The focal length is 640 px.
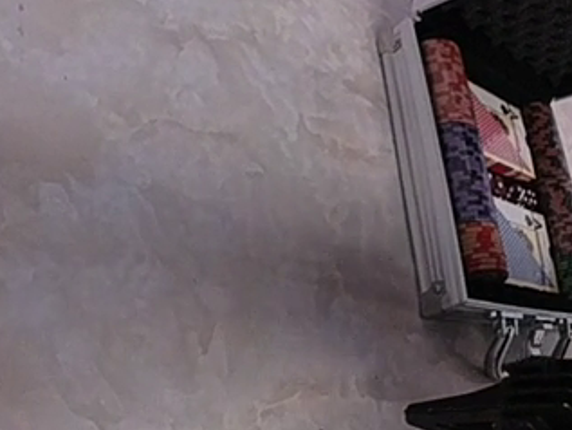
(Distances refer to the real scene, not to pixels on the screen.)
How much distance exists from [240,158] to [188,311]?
8.8 centimetres

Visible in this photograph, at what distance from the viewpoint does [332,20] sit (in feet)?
1.38

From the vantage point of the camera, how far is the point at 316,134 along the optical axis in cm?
36.8

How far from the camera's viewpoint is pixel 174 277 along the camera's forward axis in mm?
273

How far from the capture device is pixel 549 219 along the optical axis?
1.571ft

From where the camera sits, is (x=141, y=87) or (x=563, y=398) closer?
(x=563, y=398)

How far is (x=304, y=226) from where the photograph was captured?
335mm

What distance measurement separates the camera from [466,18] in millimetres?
450

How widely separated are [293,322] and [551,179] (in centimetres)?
29.1

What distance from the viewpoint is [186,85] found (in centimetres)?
31.4

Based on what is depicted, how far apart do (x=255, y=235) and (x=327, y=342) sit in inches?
2.56

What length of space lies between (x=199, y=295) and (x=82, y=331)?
59 mm

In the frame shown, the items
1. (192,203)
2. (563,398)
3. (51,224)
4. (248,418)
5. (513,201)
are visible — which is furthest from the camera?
(513,201)

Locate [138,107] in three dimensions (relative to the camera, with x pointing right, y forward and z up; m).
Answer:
(-0.069, 0.290, 0.050)

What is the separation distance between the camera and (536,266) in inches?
17.37

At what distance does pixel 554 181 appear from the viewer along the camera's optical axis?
488mm

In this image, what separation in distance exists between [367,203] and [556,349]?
7.91 inches

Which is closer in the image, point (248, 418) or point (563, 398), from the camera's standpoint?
point (563, 398)

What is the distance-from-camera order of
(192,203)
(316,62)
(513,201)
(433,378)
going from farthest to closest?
(513,201) > (316,62) > (433,378) > (192,203)

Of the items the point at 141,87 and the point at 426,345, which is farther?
the point at 426,345

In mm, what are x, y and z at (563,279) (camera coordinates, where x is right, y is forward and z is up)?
(213, 458, -51)

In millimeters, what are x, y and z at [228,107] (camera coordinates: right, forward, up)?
(-30, 328, 56)
